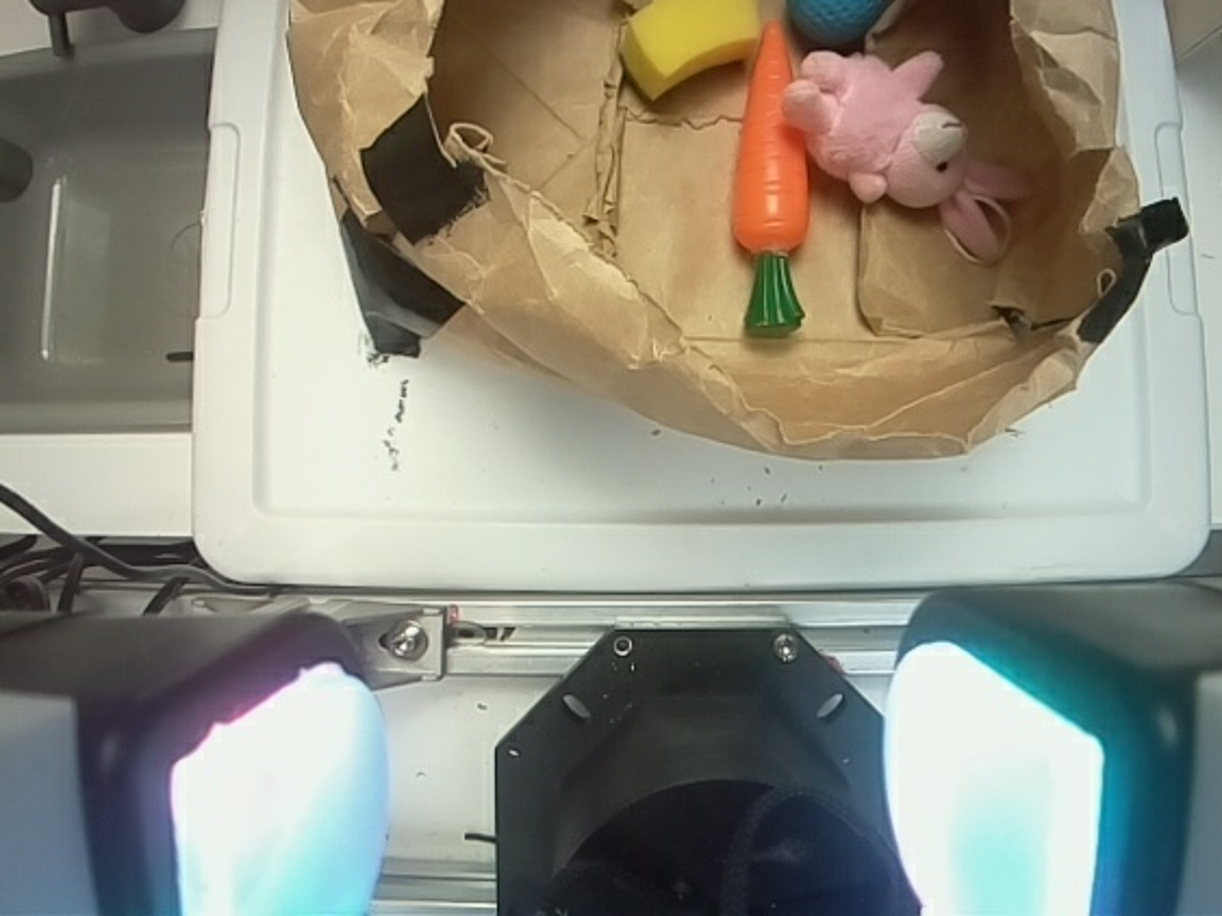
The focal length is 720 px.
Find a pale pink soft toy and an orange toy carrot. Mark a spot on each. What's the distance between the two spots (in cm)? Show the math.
Pale pink soft toy: at (890, 144), depth ~ 25.3 cm
Orange toy carrot: at (771, 172), depth ~ 26.5 cm
Gap in the image plane ~ 4.1 cm
Depth gap = 26.5 - 25.3 = 1.2 cm
Distance = sqrt(gap in the image plane**2 + depth gap**2) = sqrt(4.1**2 + 1.2**2) = 4.3 cm
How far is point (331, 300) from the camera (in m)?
0.28
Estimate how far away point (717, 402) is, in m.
0.16
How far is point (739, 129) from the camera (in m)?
0.29
